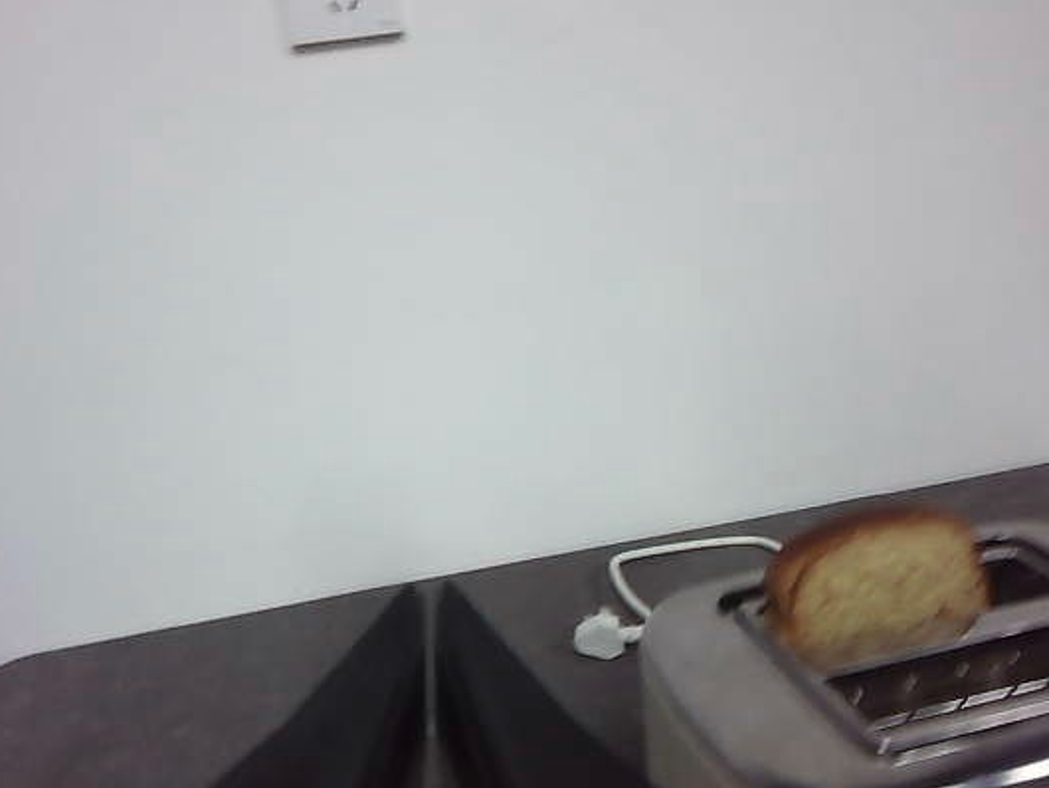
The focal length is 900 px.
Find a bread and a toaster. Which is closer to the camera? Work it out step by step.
Bread: at (871, 585), depth ~ 40.9 cm
Toaster: at (905, 759), depth ~ 32.7 cm
Depths: 32.7 < 40.9
Closer: toaster
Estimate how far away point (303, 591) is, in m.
0.827
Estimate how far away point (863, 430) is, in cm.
88.0
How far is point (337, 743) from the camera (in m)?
0.081
